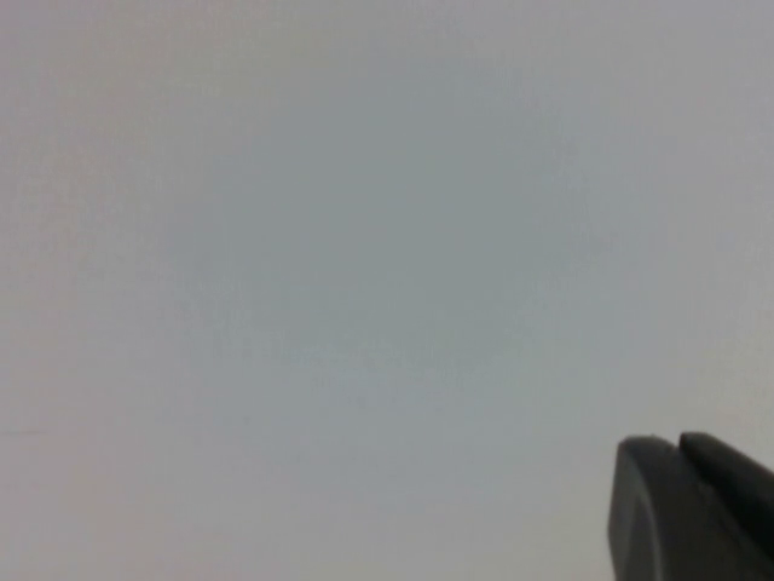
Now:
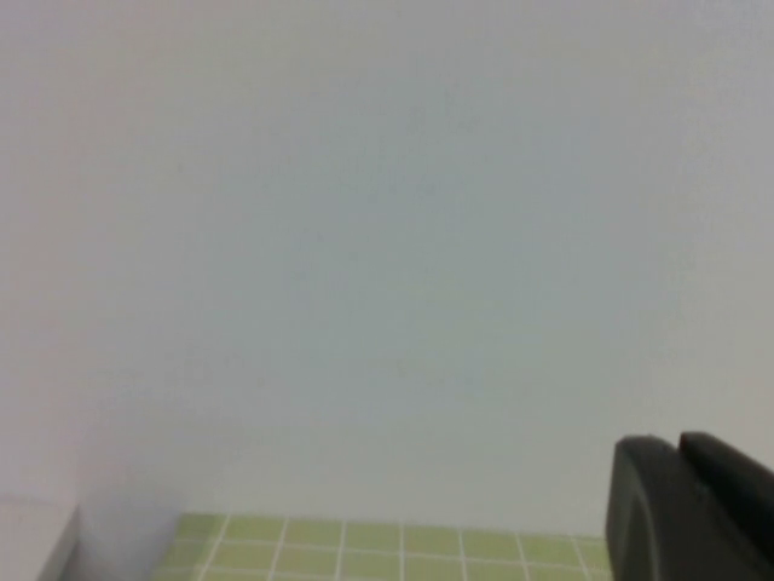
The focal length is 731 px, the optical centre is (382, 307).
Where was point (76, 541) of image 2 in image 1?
out of view
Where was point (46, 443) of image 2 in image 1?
out of view
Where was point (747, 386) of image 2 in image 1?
out of view
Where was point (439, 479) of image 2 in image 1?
out of view
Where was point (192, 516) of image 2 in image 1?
out of view
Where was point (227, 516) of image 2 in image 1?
out of view
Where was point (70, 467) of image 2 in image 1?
out of view
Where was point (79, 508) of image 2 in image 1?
out of view
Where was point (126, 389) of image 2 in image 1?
out of view
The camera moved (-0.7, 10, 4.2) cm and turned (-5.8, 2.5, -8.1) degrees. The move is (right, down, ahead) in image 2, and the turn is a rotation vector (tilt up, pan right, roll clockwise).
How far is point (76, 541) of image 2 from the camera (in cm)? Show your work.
Same point in image 1: out of view, so can't triangulate
Depth by eye ≈ 57.9 cm
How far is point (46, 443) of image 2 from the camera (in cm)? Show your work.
Same point in image 1: out of view, so can't triangulate
Depth by eye ≈ 55.4 cm
